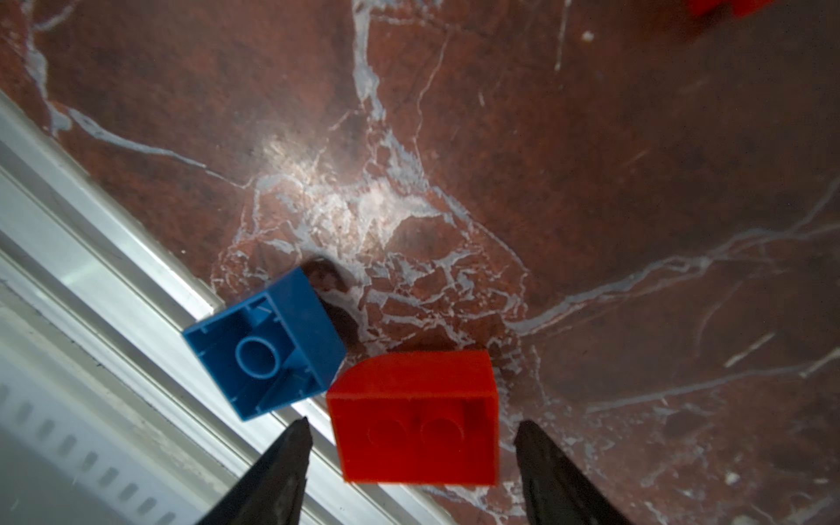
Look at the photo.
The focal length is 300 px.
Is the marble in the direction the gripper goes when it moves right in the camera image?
Yes
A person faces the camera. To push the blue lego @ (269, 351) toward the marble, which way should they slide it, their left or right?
Left
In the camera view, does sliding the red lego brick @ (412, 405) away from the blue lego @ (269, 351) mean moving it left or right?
Right
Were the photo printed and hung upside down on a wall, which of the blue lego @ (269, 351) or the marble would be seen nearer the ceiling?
The blue lego
